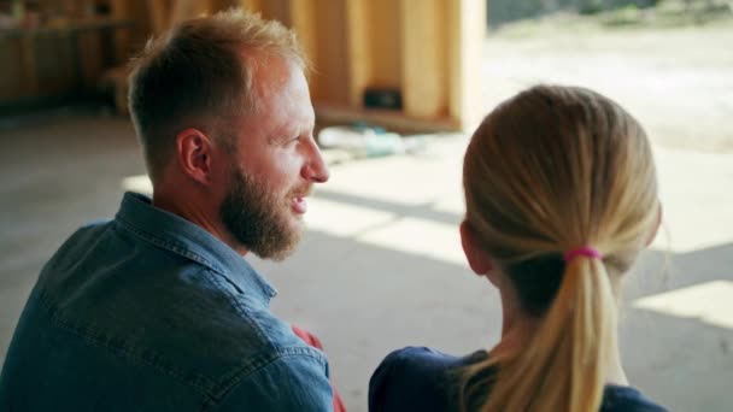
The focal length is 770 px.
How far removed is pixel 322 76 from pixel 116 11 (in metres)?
2.97

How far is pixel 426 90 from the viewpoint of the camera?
5.91 m

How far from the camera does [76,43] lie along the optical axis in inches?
331

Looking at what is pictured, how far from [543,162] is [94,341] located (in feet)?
2.38

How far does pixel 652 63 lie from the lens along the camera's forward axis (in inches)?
278

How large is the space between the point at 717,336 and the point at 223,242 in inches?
79.5

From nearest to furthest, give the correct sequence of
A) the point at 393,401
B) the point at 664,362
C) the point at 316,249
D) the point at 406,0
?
the point at 393,401, the point at 664,362, the point at 316,249, the point at 406,0

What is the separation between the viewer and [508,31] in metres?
9.53

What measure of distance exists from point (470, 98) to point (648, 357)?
11.1 feet

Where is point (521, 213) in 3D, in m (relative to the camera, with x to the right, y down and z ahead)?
(0.19, 0.01, 0.95)

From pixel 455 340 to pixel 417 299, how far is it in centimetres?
36

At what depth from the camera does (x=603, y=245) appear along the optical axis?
36.7 inches

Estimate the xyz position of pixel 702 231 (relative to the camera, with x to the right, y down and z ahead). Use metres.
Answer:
(1.55, 0.12, 3.56)

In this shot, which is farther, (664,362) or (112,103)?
(112,103)

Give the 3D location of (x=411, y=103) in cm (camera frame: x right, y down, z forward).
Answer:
(35, -80, 602)

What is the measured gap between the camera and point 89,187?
5.09 meters

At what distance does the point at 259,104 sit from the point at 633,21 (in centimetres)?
820

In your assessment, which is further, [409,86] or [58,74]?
[58,74]

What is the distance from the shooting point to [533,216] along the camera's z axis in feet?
3.09

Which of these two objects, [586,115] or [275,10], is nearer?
[586,115]

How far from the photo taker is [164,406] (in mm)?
1114

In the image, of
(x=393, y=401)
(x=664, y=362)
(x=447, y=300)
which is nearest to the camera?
(x=393, y=401)

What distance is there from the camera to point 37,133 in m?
6.91
